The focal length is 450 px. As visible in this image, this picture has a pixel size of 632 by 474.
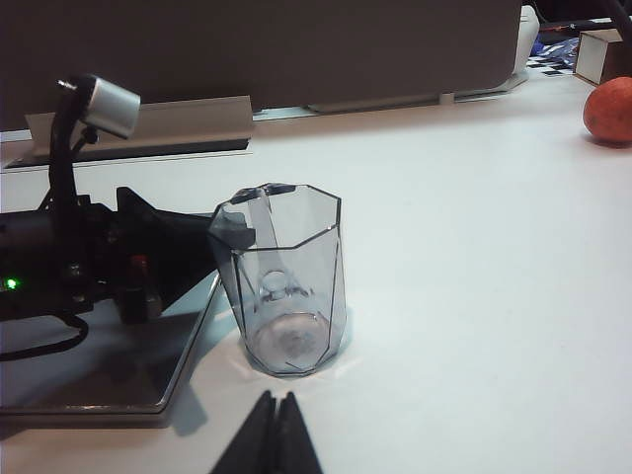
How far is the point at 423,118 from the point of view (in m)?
0.704

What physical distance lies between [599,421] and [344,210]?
0.290 meters

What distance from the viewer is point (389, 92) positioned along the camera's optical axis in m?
0.734

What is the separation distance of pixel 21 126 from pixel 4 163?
0.337 ft

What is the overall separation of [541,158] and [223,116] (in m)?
0.469

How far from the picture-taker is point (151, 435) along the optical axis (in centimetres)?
26.0

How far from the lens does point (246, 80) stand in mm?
722

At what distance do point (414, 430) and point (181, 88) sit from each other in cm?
65.4

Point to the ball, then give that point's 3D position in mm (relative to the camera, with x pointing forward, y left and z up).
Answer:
(609,110), at (523, -334, 146)

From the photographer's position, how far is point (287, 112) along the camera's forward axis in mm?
798

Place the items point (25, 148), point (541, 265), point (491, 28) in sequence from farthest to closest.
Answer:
point (25, 148) > point (491, 28) > point (541, 265)

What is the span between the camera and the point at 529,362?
28.1 cm

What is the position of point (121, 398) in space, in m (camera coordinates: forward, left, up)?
(0.263, 0.117, -0.095)

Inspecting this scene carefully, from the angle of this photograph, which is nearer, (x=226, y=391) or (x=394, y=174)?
(x=226, y=391)

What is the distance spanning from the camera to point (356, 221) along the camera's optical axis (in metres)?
0.450

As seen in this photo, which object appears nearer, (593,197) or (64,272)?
(64,272)

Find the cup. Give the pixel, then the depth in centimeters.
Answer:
[290, 286], 24.3 centimeters

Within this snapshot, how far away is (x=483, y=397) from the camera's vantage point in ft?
0.862

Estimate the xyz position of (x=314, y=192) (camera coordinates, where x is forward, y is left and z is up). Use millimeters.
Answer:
(282, 5, 27)
